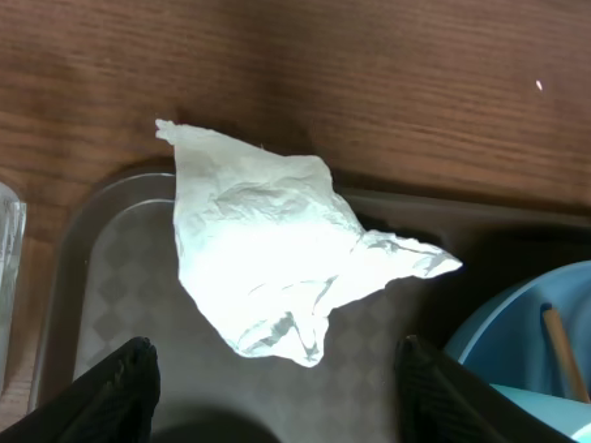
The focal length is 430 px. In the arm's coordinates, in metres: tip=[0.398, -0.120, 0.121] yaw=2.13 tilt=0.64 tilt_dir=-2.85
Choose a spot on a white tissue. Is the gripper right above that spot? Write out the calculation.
White tissue: pixel (283, 259)
Where the gripper would land: (226, 313)
Offset right in the picture ≈ 0.026 m
Offset up in the picture ≈ 0.026 m
Picture right, in the arm's axes = (cos(yaw), sin(yaw)) = (cos(2.13), sin(2.13)) = (-0.531, 0.848)
Picture up, in the arm's axes = (-sin(yaw), cos(yaw)) = (-0.848, -0.531)
Move = offset right × picture right + offset up × picture up = 0.026 × (-0.531, 0.848) + 0.026 × (-0.848, -0.531) = (-0.036, 0.008) m
Target = tip + move = (0.398, -0.120) + (-0.036, 0.008) = (0.362, -0.112) m
Length of the move = √((-0.036)² + 0.008²) = 0.037 m
Lined up (within 0.02 m)? 0.037 ≥ 0.02, so no
